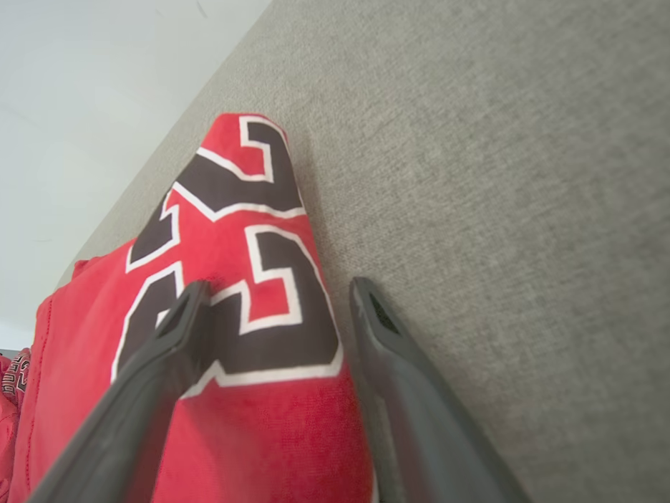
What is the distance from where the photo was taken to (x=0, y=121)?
40.5cm

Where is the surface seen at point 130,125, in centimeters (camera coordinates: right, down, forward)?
(-29.2, -18.2, 46.6)

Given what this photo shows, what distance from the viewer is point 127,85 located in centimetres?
41.5

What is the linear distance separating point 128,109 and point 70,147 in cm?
12.3

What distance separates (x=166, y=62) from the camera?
403 millimetres

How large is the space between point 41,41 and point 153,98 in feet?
0.44

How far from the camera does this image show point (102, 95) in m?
0.42

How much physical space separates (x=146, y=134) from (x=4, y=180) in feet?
0.84

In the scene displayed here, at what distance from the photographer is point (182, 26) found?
372mm

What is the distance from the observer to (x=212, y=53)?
40.8 cm

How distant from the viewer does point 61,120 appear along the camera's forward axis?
42.9 cm

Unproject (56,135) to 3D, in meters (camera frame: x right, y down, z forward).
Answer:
(-0.398, -0.166, 0.447)

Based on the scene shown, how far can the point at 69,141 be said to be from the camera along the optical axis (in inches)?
18.15

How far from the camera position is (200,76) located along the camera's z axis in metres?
0.43

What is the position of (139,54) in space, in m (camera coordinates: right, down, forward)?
(-0.232, -0.235, 0.385)
